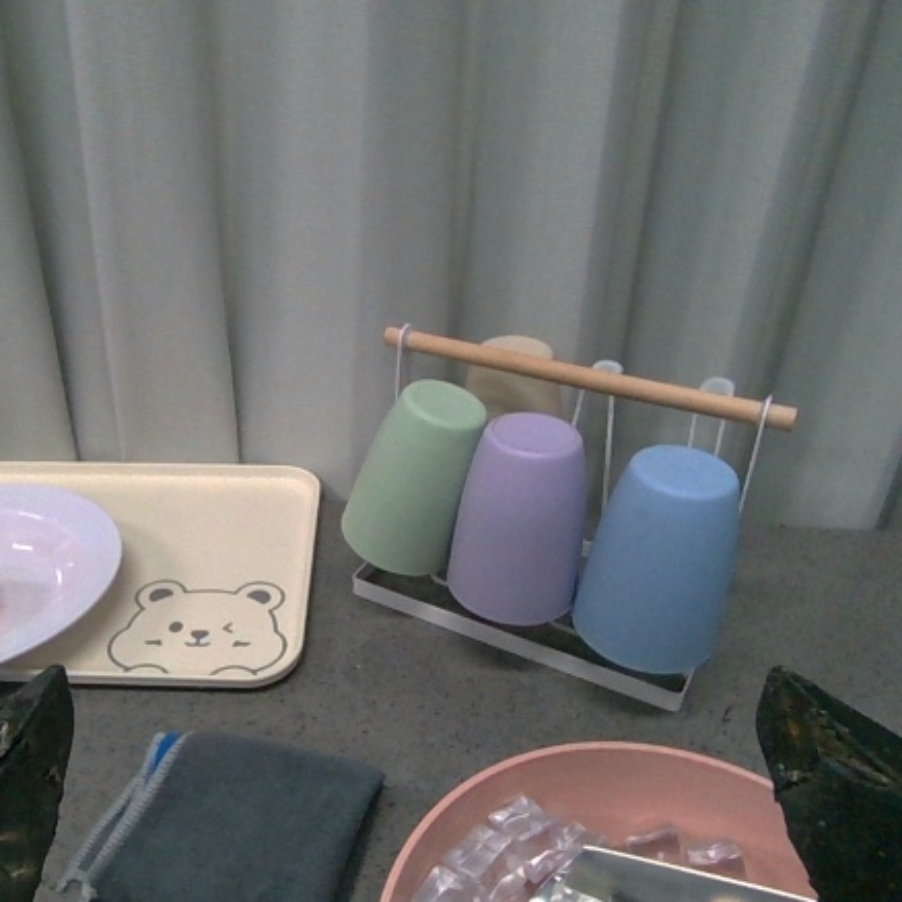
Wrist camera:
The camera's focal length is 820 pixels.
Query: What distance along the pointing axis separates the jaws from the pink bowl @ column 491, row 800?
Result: Approx. 5.7 in.
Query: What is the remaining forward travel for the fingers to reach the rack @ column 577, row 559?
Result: Something like 12.3 in.
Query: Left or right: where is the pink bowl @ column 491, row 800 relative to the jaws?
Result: Right!
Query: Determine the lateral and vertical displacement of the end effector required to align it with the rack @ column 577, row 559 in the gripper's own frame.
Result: Move the gripper 5.2 in right and 7.5 in down.
